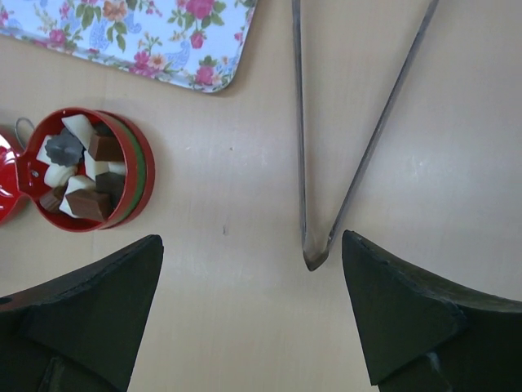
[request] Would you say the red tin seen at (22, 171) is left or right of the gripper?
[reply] Left.
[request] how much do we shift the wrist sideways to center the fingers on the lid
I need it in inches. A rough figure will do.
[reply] Left by 10 inches.
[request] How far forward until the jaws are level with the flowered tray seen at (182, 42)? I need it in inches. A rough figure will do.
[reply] Approximately 8 inches.
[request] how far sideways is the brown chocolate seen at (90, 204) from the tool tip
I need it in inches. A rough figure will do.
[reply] Left by 5 inches.
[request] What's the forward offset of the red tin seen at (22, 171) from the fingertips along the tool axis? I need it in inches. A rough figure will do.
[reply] Approximately 5 inches.
